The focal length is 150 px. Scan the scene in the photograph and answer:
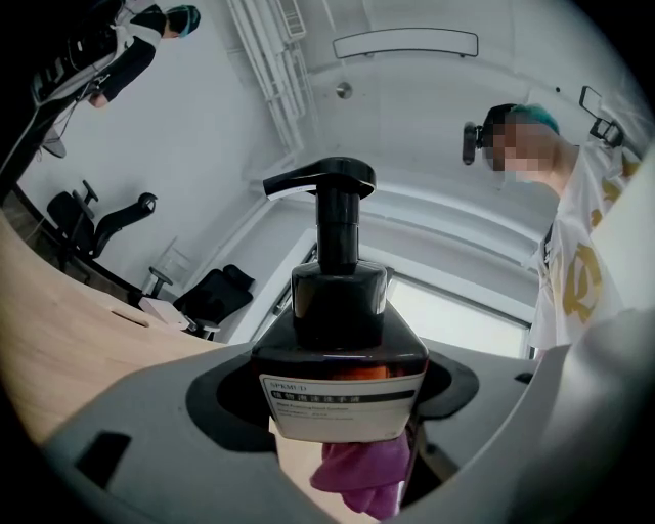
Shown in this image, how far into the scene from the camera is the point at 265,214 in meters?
1.972

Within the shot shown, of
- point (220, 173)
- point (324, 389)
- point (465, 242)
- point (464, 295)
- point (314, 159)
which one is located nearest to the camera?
point (324, 389)

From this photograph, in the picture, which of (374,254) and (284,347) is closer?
(284,347)

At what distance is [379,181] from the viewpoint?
1.007 m

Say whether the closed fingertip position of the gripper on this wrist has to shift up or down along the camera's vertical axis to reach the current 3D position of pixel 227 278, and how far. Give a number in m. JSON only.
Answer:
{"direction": "down", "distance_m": 0.101}

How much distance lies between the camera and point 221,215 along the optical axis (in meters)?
1.693

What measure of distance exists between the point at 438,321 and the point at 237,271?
195.7 cm

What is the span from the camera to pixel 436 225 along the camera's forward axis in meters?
1.031

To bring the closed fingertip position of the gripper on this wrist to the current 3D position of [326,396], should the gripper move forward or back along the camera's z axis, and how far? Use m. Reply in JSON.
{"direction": "back", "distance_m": 0.033}

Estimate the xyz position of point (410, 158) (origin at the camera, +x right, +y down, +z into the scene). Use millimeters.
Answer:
(1028, -1389, 1699)

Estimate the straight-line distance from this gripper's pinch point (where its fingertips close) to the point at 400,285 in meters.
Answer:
1.506

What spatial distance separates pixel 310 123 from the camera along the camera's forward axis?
1.797m

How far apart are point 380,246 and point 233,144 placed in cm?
212.0

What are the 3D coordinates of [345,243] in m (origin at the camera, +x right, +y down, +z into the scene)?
(0.008, -0.013, 0.099)

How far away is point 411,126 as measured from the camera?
1.372 meters

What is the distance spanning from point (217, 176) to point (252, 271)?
49.50 inches

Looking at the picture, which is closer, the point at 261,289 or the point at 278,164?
the point at 261,289

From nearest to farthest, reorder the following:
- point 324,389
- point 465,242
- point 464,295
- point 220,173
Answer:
1. point 324,389
2. point 465,242
3. point 464,295
4. point 220,173

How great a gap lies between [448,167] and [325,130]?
1.829 metres

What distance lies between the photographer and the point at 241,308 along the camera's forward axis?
1280mm

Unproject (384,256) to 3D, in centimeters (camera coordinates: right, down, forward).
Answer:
(46.8, -5.8, 138.0)

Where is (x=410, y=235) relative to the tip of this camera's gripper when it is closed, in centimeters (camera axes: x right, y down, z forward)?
(69.4, -29.7, 119.8)

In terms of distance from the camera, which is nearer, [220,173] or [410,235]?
[410,235]

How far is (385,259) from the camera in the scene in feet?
4.615

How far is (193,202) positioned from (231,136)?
3.028 feet

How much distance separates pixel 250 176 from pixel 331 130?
139.0 centimetres

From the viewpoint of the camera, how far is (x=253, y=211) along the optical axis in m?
1.718
